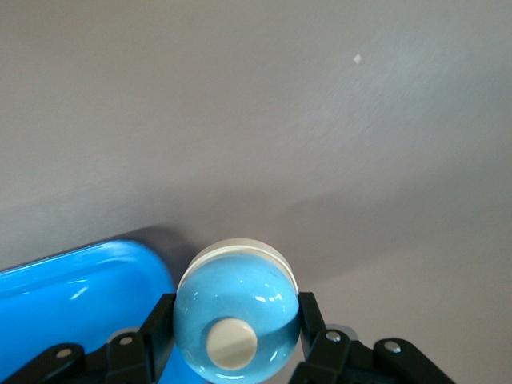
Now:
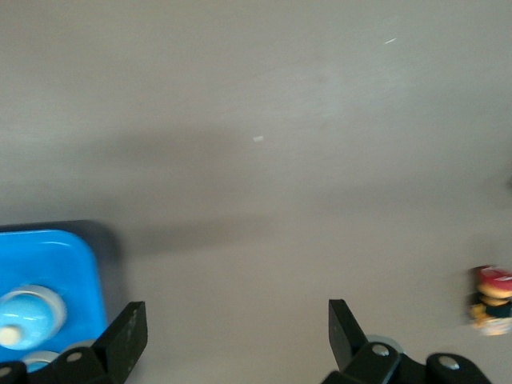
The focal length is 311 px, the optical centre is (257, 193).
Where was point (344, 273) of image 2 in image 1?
out of view
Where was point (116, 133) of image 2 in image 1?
[167, 101]
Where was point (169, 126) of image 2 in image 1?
[233, 75]
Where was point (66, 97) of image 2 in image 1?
[99, 70]
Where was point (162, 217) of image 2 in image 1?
[248, 202]
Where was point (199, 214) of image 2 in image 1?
[297, 187]
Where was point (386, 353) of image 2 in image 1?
on the gripper
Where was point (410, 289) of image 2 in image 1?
out of view
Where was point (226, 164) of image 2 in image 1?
[319, 107]
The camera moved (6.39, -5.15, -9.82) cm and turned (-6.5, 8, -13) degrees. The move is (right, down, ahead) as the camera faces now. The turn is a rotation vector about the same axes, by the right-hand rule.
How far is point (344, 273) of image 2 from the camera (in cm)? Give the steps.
Same point in image 1: out of view, so can't triangulate
Depth: about 36.7 cm
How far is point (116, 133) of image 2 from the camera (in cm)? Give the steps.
Same point in image 1: (167, 101)
Lens distortion: small
Without the rotation = (167, 101) rotated by (6.5, -8, 13) degrees = (143, 31)
Parallax in y = 31 - 133 = -102 px
Pixels from centre = 31 - 193 = -162 px
Depth = (focal length * move down - pixels from centre * move ahead) / parallax = (311 * (-5.15) - (-162) * (-9.82)) / (-102) = (-1601.65 - 1590.84) / (-102) = -3192.49 / (-102) = 31.3 cm
